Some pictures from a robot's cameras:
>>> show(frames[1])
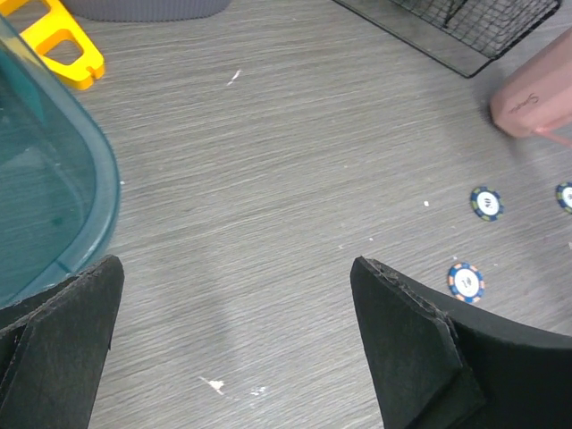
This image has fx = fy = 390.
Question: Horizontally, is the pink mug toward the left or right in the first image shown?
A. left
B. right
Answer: B.

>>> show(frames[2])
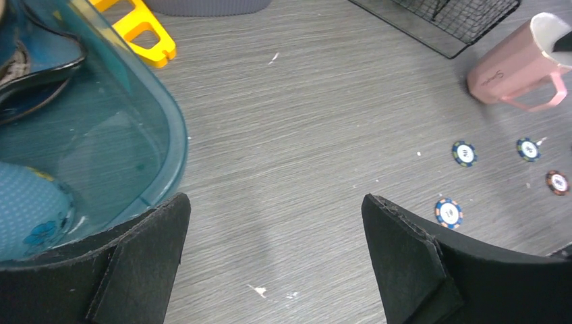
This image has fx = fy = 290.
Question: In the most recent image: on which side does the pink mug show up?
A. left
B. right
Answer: B.

